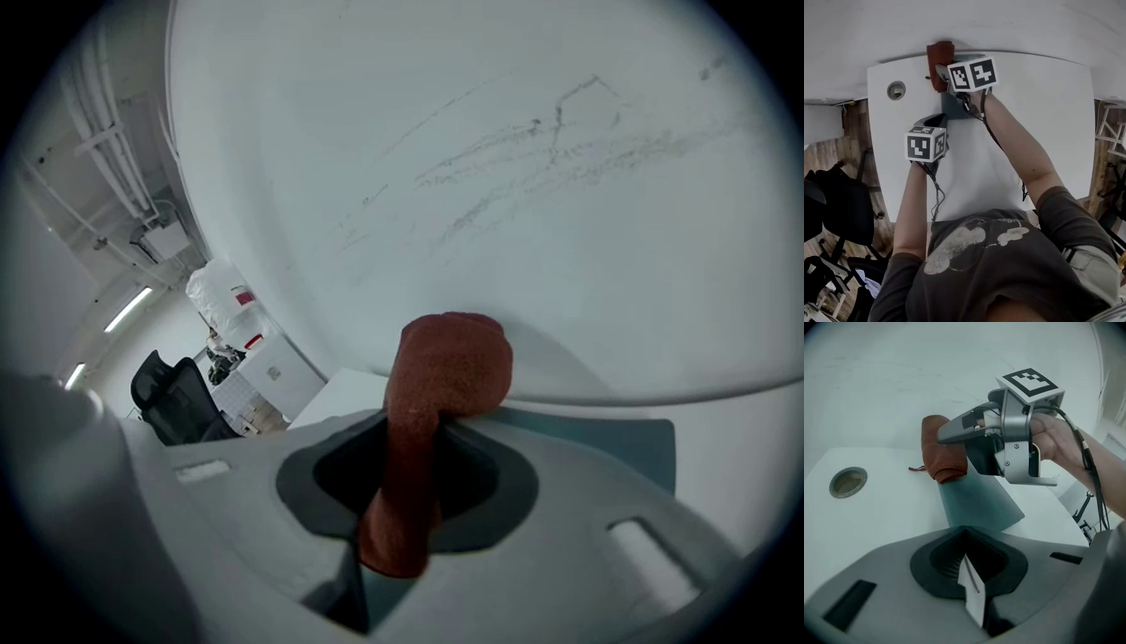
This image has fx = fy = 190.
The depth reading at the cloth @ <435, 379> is 9.7 centimetres.
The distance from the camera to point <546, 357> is 10.9 centimetres.
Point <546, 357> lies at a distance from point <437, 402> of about 8.4 centimetres.
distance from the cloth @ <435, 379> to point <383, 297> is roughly 10.6 centimetres
